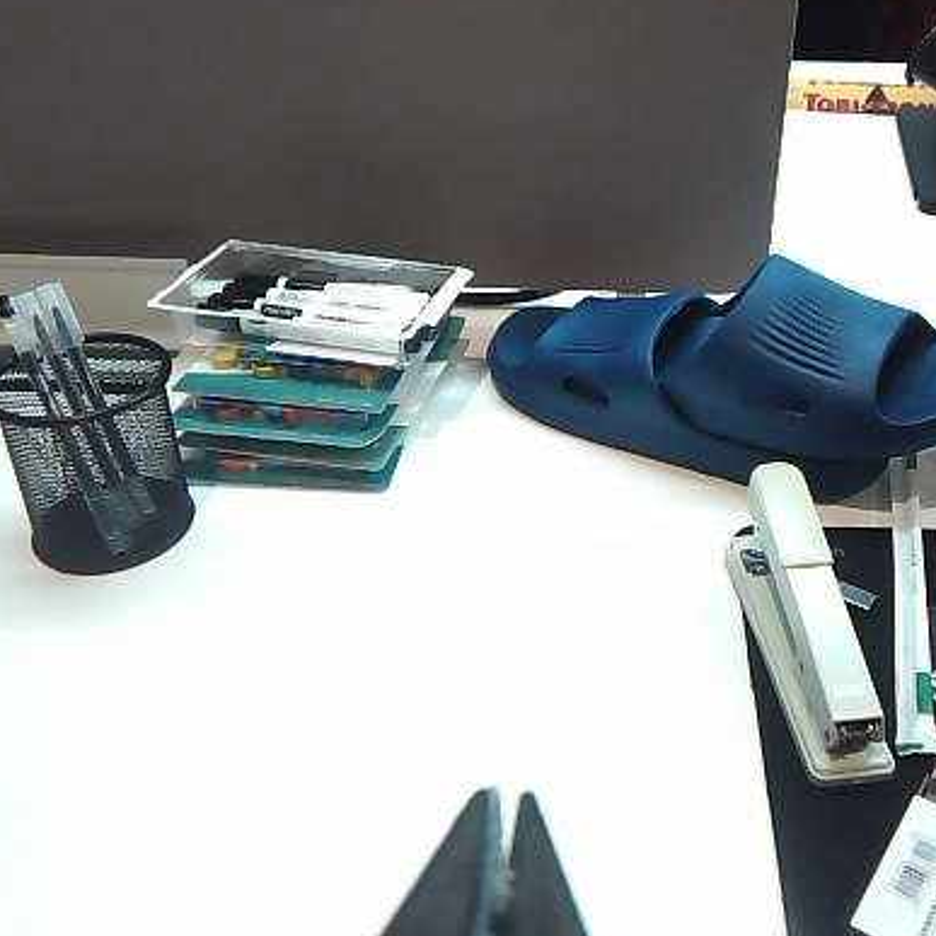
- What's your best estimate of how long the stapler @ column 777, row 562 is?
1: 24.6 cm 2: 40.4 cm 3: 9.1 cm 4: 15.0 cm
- 4: 15.0 cm
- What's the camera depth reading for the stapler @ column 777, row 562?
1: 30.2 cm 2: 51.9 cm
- 2: 51.9 cm
